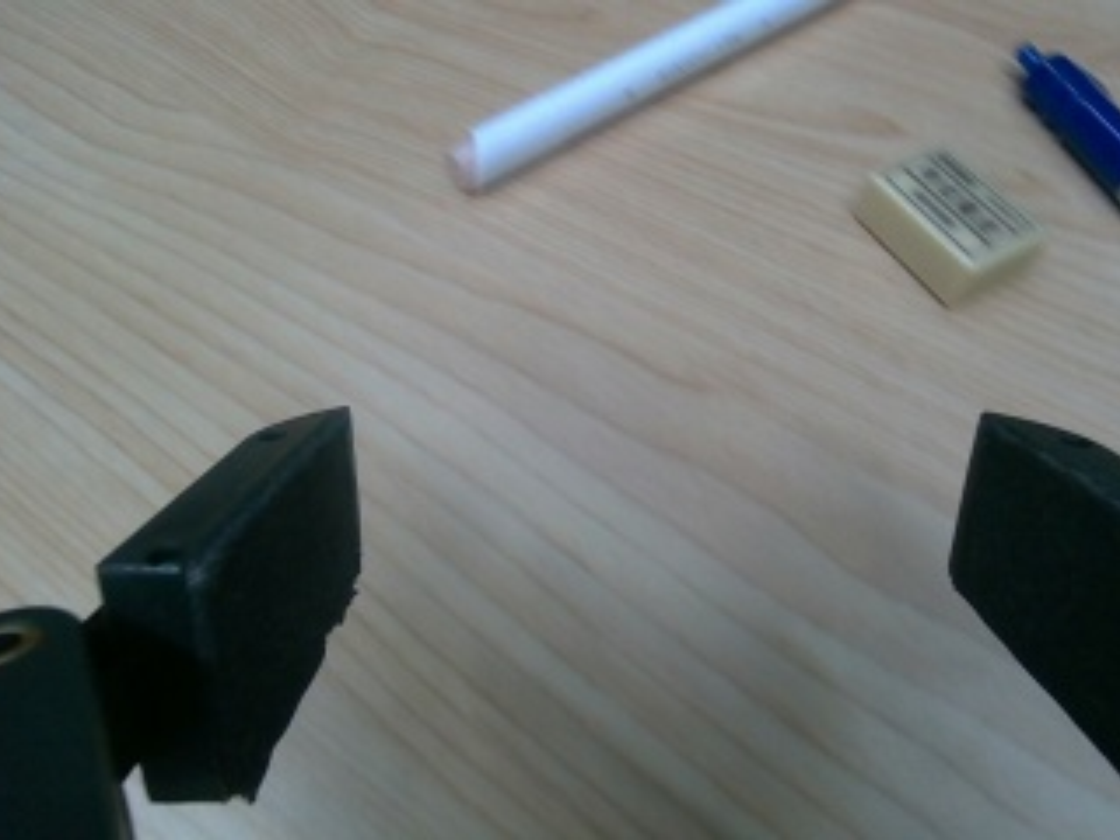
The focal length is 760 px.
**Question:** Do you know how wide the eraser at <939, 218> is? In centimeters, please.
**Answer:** 3.3

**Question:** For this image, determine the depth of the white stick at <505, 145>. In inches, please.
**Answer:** 6.8

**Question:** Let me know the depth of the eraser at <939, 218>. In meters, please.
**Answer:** 0.155

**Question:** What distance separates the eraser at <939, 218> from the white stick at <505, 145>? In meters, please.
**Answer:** 0.095

